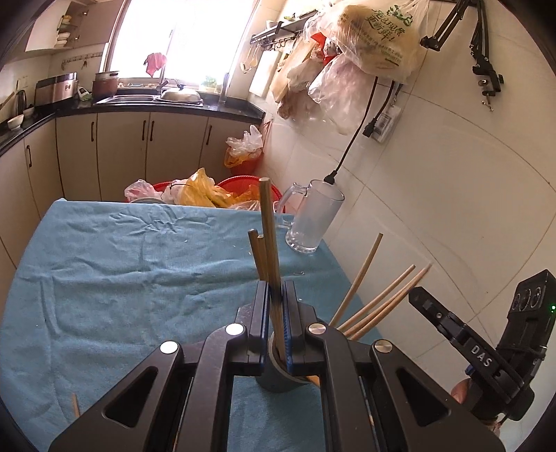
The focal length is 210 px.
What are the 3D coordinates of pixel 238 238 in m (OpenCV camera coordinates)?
(-0.080, 0.014, 0.445)

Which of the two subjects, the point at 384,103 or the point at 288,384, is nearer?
the point at 288,384

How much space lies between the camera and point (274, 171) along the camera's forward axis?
41.99 inches

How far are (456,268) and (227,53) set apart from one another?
6.412 ft

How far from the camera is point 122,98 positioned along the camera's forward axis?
0.965 metres

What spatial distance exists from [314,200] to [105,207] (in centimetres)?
46.0

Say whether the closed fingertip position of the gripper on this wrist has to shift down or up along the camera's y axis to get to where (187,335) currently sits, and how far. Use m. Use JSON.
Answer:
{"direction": "down", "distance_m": 0.110}

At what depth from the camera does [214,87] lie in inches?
56.21

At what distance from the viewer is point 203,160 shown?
50.67 inches

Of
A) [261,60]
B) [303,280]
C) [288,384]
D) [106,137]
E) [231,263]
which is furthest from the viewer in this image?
[261,60]

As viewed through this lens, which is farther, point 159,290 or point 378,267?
point 378,267

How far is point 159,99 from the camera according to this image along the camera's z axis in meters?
1.038

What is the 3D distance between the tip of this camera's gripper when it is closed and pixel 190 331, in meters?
0.207

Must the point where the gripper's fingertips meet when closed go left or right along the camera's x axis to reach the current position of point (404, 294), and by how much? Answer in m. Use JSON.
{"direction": "right", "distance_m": 0.127}

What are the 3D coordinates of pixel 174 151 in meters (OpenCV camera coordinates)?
(-0.639, -0.504, 1.172)

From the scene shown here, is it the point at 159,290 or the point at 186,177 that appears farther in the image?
the point at 186,177

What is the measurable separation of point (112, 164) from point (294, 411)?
5.005ft

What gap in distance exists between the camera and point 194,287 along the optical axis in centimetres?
32.0

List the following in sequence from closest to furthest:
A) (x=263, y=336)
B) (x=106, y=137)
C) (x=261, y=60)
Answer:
(x=263, y=336) < (x=106, y=137) < (x=261, y=60)

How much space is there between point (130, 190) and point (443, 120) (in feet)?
3.285

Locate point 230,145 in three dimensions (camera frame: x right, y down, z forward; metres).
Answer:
(-0.260, -0.490, 1.126)

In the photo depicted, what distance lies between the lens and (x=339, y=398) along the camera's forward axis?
0.045 meters

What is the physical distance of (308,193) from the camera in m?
0.422

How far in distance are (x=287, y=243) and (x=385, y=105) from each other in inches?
18.25

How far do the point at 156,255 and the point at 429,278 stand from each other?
0.560m

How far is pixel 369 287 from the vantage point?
53.7 centimetres

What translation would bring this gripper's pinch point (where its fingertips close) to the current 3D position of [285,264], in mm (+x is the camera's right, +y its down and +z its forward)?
(20, 31, 305)
